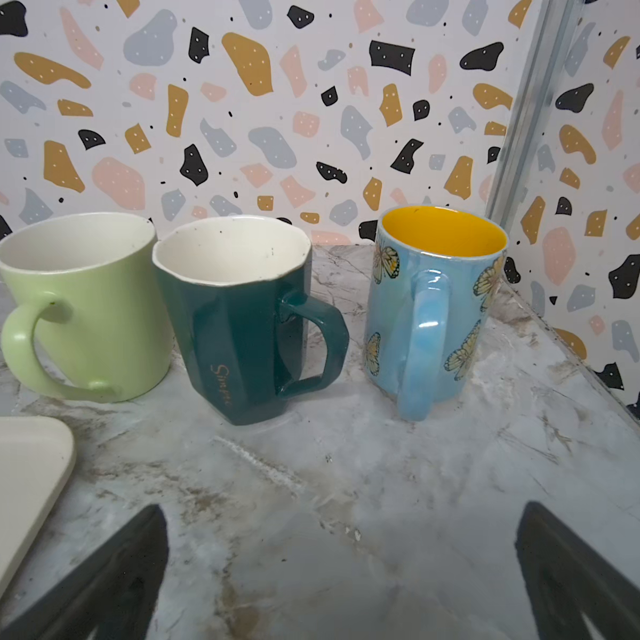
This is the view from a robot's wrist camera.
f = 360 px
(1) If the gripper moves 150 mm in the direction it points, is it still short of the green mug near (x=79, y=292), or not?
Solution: no
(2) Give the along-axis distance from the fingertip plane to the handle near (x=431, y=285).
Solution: 12.4 cm
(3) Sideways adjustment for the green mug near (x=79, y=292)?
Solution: left: 14.3 cm
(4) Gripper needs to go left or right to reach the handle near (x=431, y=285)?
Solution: right
